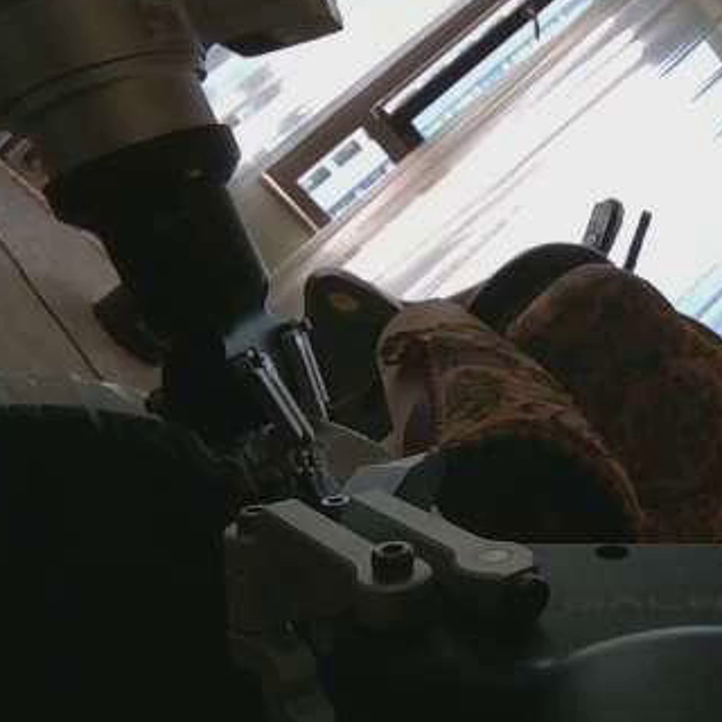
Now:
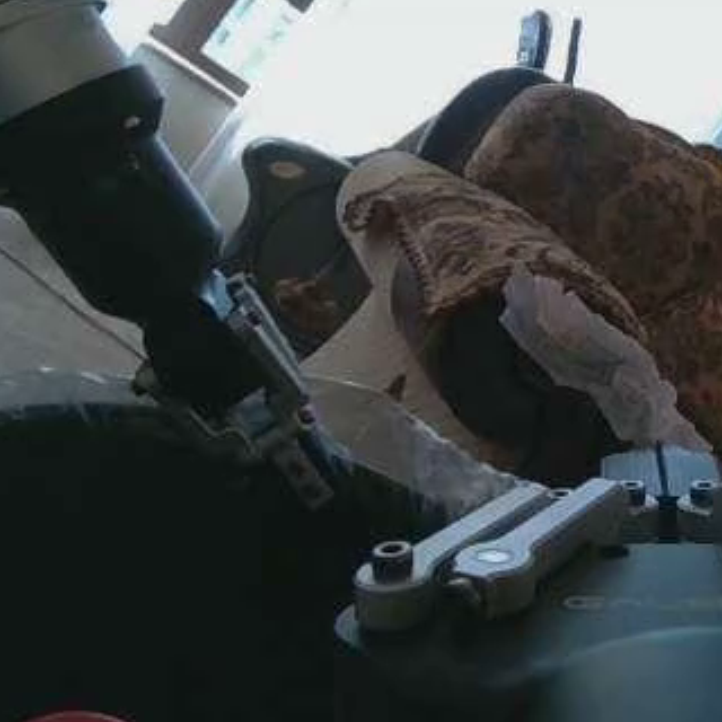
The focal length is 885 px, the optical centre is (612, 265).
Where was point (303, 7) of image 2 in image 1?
[398, 160]
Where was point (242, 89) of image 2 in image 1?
[324, 222]
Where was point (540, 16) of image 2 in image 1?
[613, 204]
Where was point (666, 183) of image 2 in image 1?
[700, 381]
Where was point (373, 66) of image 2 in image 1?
[449, 224]
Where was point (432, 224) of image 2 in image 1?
[459, 369]
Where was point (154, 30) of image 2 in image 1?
[259, 155]
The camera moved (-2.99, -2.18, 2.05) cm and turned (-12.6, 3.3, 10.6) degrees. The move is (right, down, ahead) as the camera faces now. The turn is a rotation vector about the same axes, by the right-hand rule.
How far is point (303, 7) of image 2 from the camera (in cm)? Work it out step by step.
Same point in image 1: (398, 160)
Lens distortion: small
Without the rotation = (398, 160) rotated by (12.6, -3.3, -10.6) degrees = (296, 1)
Parallax in x = 296 − 303 = -7 px, too small to triangulate
Depth ≈ 304.3 cm
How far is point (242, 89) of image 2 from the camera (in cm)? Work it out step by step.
Same point in image 1: (324, 222)
Lens distortion: small
Without the rotation = (324, 222) rotated by (12.6, -3.3, -10.6) degrees = (235, 82)
Parallax in x = 235 − 242 = -7 px, too small to triangulate
Depth ≈ 306.5 cm
